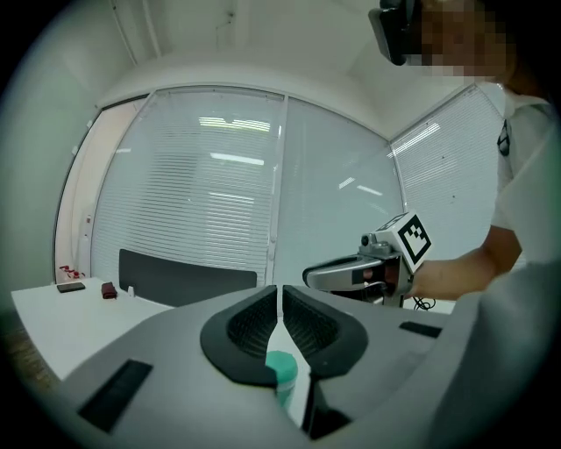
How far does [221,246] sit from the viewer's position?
650 mm

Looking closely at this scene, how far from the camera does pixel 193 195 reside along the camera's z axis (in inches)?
25.67

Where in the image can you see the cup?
[282, 373]

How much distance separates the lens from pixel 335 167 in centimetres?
89.9

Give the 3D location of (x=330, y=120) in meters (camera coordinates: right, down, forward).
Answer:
(0.472, -0.927, 0.987)

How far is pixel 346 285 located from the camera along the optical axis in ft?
0.461

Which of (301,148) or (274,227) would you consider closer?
(274,227)

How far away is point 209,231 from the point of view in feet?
2.127

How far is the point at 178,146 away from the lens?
66.2 cm

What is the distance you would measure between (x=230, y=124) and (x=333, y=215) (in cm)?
93.9

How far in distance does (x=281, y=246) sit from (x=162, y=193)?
29.91 inches

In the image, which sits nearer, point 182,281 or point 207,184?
point 182,281

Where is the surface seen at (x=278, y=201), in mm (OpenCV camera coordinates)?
(-5, -120, 755)

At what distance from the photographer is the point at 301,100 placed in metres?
0.935

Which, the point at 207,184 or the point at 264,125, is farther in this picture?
the point at 264,125

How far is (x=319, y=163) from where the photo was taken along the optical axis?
34.23 inches

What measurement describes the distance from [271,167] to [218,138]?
1.325ft

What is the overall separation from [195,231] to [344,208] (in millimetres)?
942
